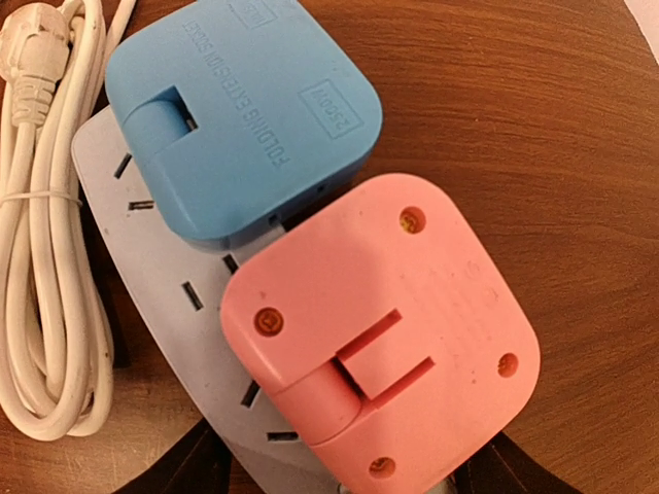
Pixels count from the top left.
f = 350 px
From the camera's view, is it untrue that the pink plug at (382,340) is not to the left of the pale grey power strip at (153,256)?
A: yes
B: no
-> B
Viewed upside down, would the blue plug at (242,124) look lower in the photo than the pale grey power strip at (153,256)?
A: no
B: yes
-> B
If the pink plug at (382,340) were shoved sideways into the pale grey power strip at (153,256), which side of the pink plug at (382,340) would take the hit, right or left, as the camera sees it?
A: left
B: right
-> A
